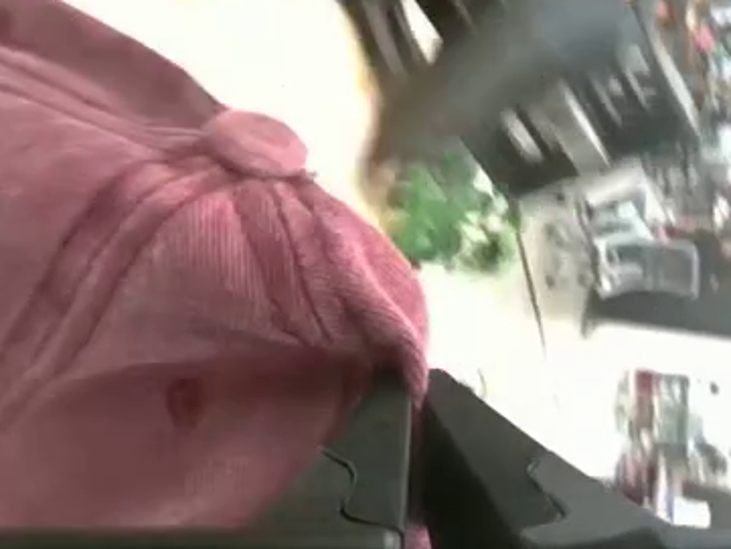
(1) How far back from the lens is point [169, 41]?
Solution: 42.6 cm
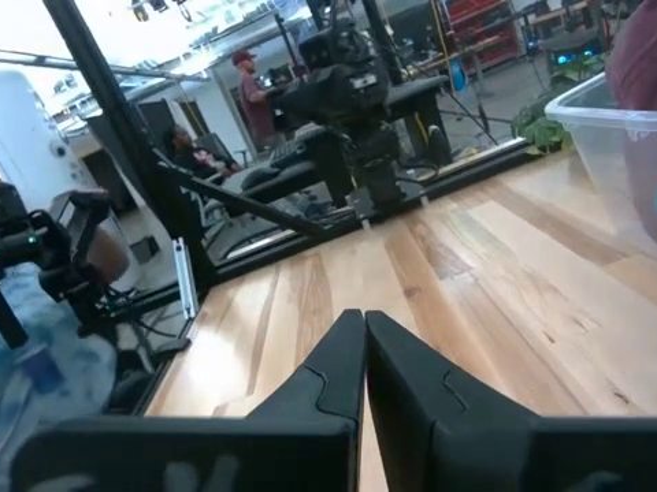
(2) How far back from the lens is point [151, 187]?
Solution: 75.1 cm
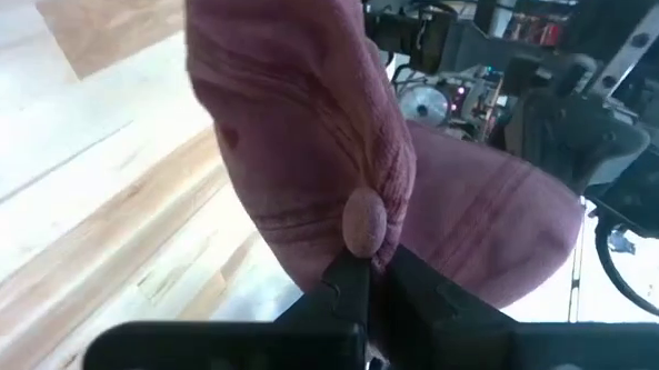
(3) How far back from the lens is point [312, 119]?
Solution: 11.1 cm
